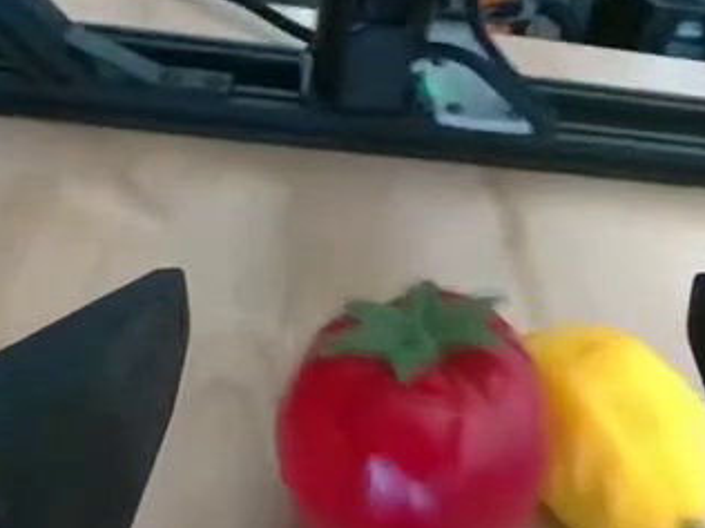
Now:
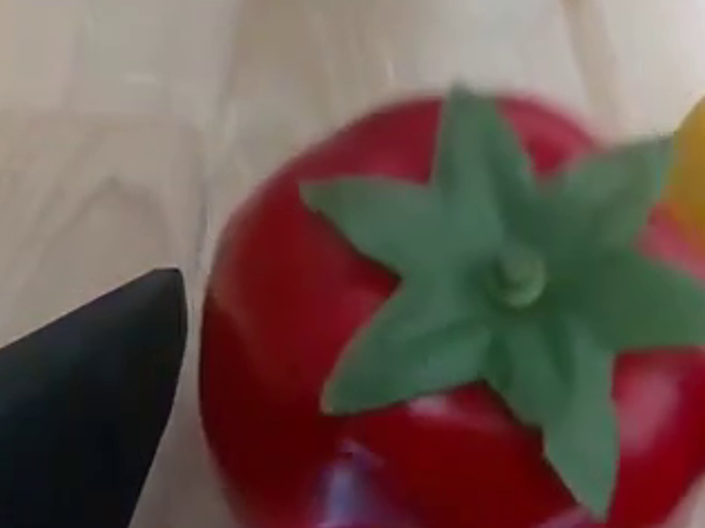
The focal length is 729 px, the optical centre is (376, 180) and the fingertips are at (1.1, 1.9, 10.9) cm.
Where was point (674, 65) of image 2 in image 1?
[587, 289]
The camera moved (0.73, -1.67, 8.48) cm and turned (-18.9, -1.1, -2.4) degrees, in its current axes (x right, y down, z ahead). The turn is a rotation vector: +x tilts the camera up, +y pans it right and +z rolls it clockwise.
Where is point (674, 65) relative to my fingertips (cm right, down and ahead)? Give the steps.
Match in image 1: (587, 289)
Lens distortion: small
With the camera's turn undone = (587, 289) rotated by (18.9, 1.1, 2.4) degrees = (603, 55)
Shift in x = 603 − 674 = -71 px
Pixels from centre = 603 − 376 = 227 px
Depth = (focal length × move right − pixels from centre × move ahead) / shift = (729 × 0.73 − 227 × 8.48) / (-71) = (532.17 − 1924.96) / (-71) = -1392.79 / (-71) = 19.6 cm
Right of the camera = (x − centre x) × depth / focal length = (674 − 376) × 19.6 / 729 = 8.0 cm
Down from the camera = (y − centre y) × depth / focal length = (65 − 180) × 19.6 / 729 = -3.1 cm
Offset = (right, down, depth) − fingertips = (8.0, -3.1, 19.6) − (1.1, 1.9, 10.9) = (6.9, -5.0, 8.7) cm
Between the fingers? no
